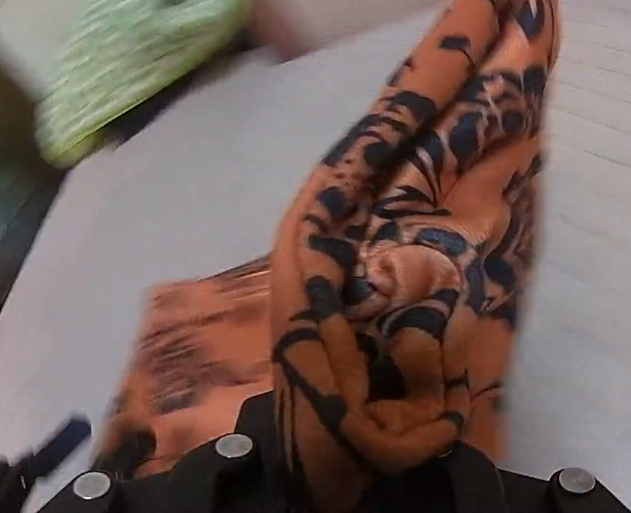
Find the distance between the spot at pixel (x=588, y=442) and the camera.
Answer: 216 mm
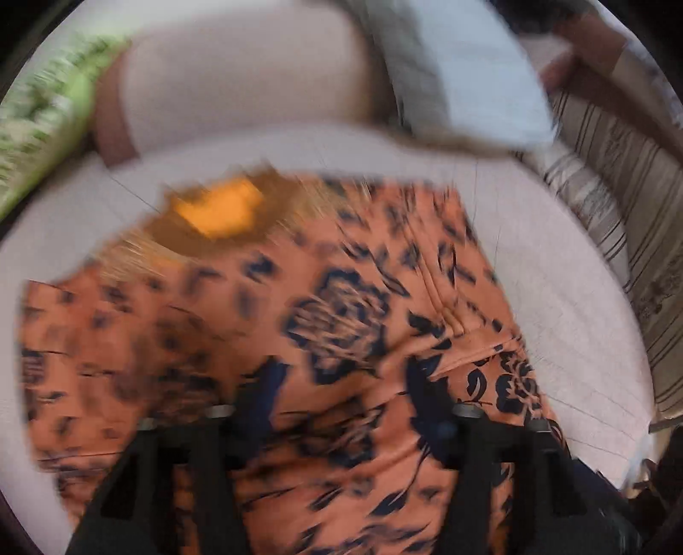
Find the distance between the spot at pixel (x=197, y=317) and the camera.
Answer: 169 mm
